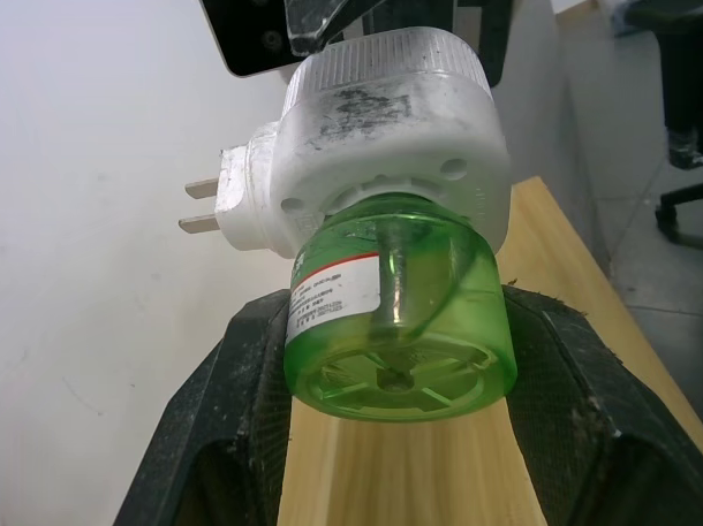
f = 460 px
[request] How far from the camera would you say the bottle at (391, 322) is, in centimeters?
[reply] Around 6.7 cm
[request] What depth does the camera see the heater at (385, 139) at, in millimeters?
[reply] Around 86 mm
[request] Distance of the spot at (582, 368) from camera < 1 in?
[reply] No
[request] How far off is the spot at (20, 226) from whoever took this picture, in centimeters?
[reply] Around 28.2 cm
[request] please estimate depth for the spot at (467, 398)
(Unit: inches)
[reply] Around 3.3 in
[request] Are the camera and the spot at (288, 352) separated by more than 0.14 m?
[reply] No
